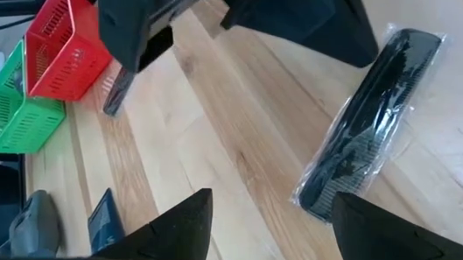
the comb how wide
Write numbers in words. three centimetres
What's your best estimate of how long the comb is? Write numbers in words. thirteen centimetres
